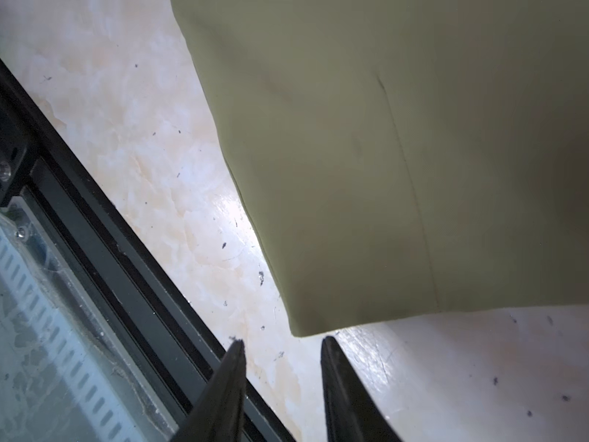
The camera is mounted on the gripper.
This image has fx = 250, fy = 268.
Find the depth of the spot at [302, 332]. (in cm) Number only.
14.7

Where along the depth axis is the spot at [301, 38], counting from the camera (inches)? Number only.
5.4

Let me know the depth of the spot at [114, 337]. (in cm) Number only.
18.4

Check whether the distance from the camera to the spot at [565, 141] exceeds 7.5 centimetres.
yes

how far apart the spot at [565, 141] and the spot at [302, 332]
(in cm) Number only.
15.0

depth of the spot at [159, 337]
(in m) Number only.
0.174

